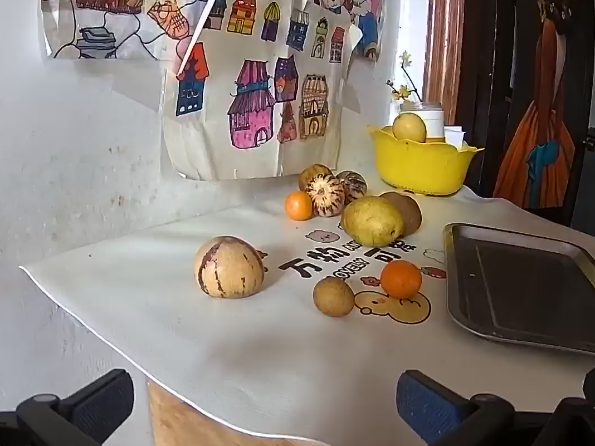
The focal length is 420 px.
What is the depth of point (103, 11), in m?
0.293
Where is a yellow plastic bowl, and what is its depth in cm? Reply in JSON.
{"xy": [423, 158], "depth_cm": 62.3}
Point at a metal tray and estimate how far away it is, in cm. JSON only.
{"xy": [538, 289], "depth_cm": 35.3}
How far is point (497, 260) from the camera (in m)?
0.419
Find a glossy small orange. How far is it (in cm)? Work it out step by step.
Pixel: (400, 278)
Edges: (391, 298), (410, 262)
Span in pixels = sqrt((410 - 391)**2 + (298 - 262)**2) = 41 px
Real span ~ 3.3 cm
Distance = focal length * real span / span in pixels = 420 * 3.3 / 41 = 33.8 cm
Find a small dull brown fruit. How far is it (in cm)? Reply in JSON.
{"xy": [333, 296], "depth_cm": 28.1}
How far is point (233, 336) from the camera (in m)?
0.258
